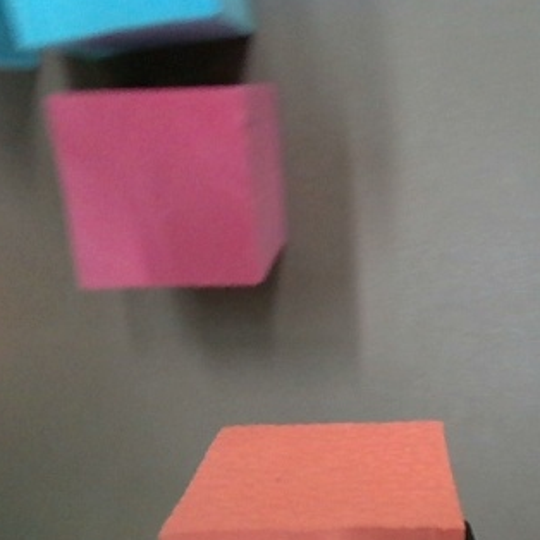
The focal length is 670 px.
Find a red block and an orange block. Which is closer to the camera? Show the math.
Red block: at (172, 181), depth ≈ 20.2 cm
Orange block: at (313, 539), depth ≈ 12.6 cm
Depths: 12.6 < 20.2
Answer: orange block
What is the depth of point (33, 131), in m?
0.25
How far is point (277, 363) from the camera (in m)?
0.28
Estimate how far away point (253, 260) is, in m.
0.21
